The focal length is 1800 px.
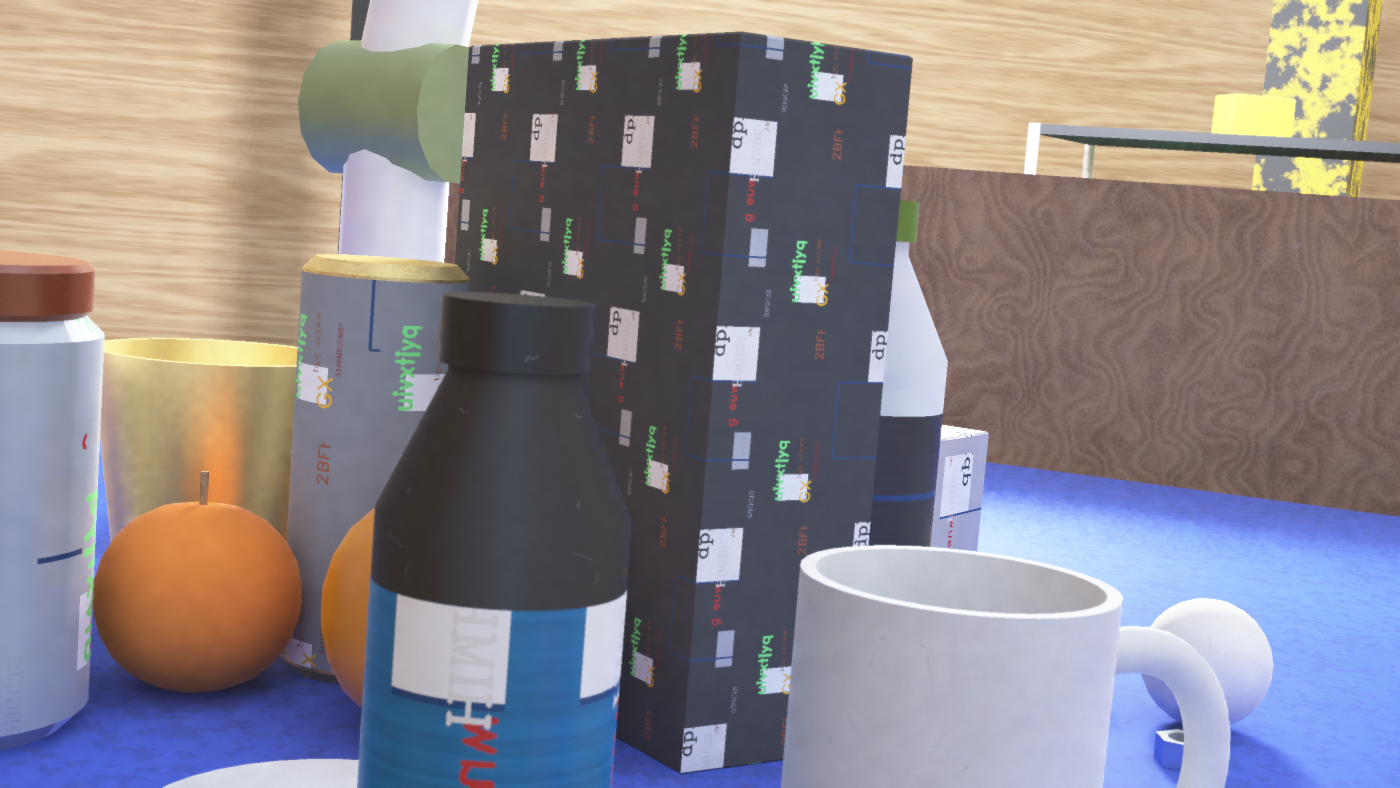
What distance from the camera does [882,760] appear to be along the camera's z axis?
1.132 feet

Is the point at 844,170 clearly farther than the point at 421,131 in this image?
No

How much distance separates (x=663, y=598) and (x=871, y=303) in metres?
0.104

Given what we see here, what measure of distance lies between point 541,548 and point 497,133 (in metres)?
0.292

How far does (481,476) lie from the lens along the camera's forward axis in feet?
1.104

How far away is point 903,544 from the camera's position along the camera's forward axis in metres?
0.570

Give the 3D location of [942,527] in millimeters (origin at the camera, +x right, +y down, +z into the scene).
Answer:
(99, 55, 737)

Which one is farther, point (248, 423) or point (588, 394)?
point (248, 423)

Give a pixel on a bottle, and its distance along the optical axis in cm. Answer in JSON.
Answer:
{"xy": [498, 566], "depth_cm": 33.4}

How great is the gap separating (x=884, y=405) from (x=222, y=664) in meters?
0.215

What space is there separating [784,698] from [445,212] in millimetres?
439

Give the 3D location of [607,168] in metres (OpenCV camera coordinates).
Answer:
(-0.028, -0.068, 0.542)

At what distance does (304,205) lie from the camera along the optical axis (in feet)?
11.068

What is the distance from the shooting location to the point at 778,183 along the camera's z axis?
1.636 feet

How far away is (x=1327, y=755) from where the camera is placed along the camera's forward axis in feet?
1.903

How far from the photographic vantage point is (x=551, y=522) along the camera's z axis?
0.337m

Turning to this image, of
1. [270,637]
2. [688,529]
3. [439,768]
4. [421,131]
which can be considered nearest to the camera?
[439,768]

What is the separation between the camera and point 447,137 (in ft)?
2.845
